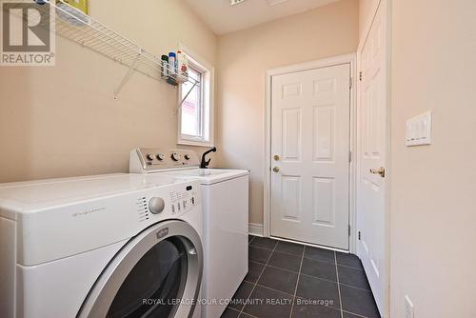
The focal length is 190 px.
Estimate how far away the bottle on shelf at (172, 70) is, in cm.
158.7
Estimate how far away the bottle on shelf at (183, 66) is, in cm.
167.3
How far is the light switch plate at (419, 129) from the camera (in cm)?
74.8
